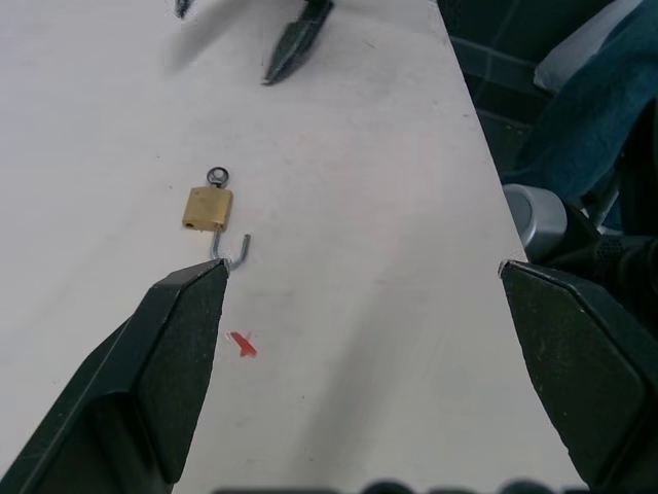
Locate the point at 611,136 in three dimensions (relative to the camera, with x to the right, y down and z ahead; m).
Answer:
(0.394, -0.157, 0.556)

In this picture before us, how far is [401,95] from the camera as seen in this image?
293mm

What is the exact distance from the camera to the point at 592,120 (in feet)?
1.86

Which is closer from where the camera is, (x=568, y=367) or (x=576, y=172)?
(x=568, y=367)

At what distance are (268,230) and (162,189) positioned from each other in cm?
6.4

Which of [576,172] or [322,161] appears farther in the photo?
[576,172]

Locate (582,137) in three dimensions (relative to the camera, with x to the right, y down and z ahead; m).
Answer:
(0.374, -0.165, 0.588)

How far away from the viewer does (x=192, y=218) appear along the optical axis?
0.21 metres

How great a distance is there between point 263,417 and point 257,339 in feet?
0.11

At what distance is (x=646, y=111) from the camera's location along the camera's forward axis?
0.42 meters

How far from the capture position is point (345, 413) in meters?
0.18

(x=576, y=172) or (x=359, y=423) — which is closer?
(x=359, y=423)

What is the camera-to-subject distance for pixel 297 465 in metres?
0.17

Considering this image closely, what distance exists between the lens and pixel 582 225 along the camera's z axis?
396 millimetres

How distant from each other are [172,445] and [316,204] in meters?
0.17

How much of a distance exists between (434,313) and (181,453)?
15.9 cm

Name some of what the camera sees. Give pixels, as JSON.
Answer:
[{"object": "small round ring", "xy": [216, 177]}]

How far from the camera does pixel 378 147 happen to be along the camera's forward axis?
0.26 meters
